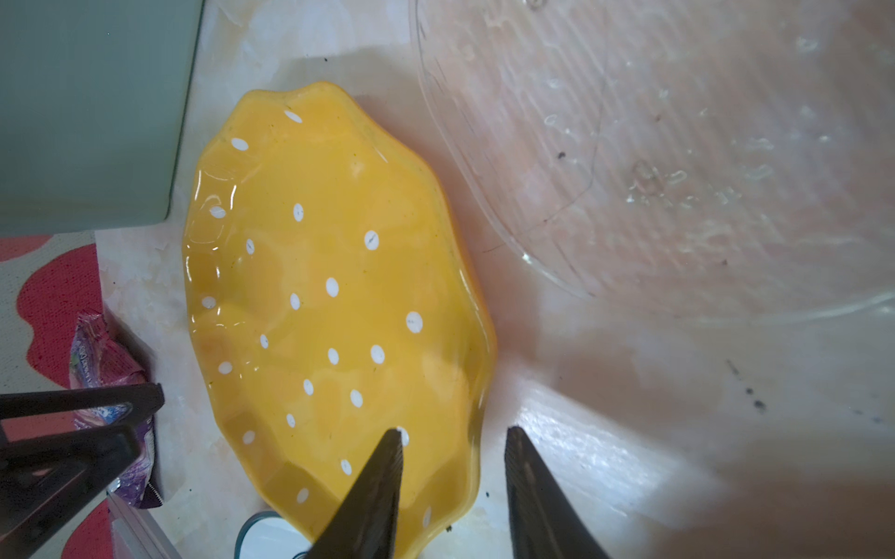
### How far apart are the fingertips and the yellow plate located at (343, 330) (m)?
0.075

